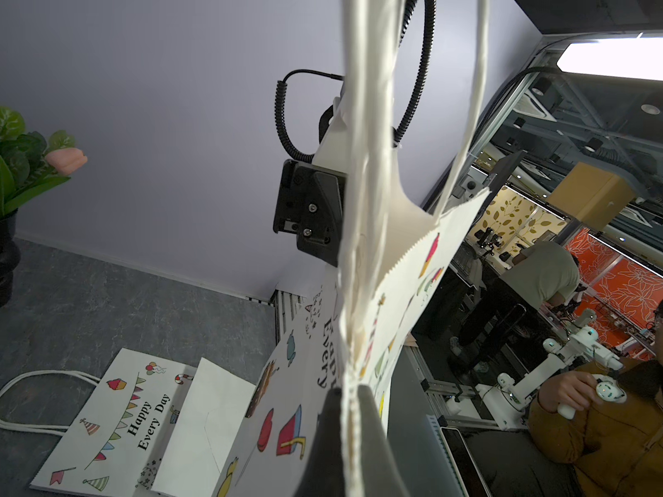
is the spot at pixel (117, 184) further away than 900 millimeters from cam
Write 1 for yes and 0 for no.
0
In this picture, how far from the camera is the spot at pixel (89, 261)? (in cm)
Roughly 65.5 centimeters from the viewpoint.
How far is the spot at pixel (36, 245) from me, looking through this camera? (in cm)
The depth is 61.9 centimeters.
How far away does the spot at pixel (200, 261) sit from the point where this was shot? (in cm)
Its depth is about 75.3 centimeters.
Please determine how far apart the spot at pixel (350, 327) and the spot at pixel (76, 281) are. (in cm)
Close to 74.3 centimeters.
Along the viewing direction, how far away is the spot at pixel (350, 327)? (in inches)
Its depth is about 3.7 inches.
